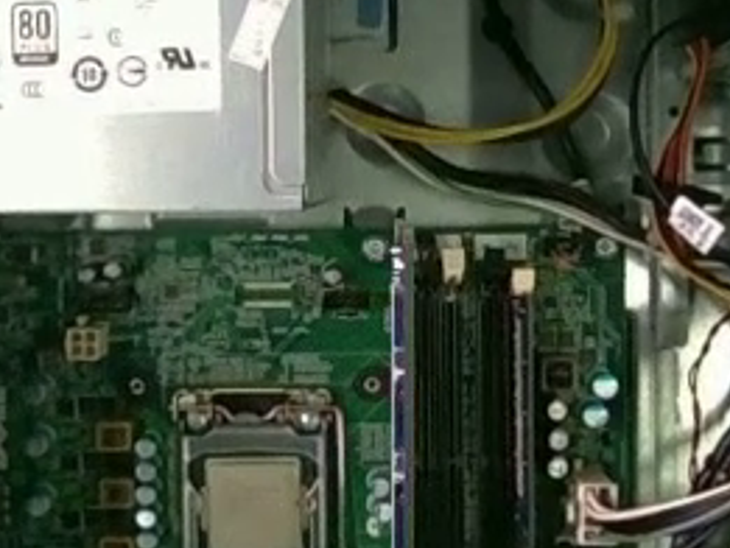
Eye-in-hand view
Tell me the distance from the viewpoint to the spot at pixel [510, 40]. Measure in meters. Return JSON.
Answer:
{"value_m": 0.353}
Depth reading at the spot at pixel [110, 501] (meters)? Return JSON.
Answer:
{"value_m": 0.350}
Estimate the distance from the camera to the spot at pixel [227, 286]. Measure in meters. Return JSON.
Answer:
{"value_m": 0.353}
What depth would a depth sensor at the camera report for the spot at pixel [479, 390] (meters)? Return JSON.
Answer:
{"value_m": 0.348}
